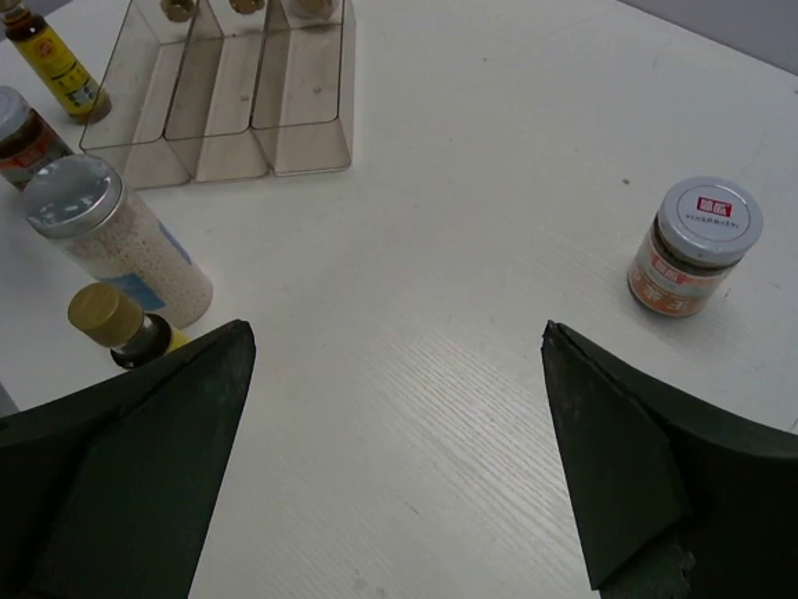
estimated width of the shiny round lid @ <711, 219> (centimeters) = 6
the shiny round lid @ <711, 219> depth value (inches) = 13
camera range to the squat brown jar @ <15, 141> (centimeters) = 46
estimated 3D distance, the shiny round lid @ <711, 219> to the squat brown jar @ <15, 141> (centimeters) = 55
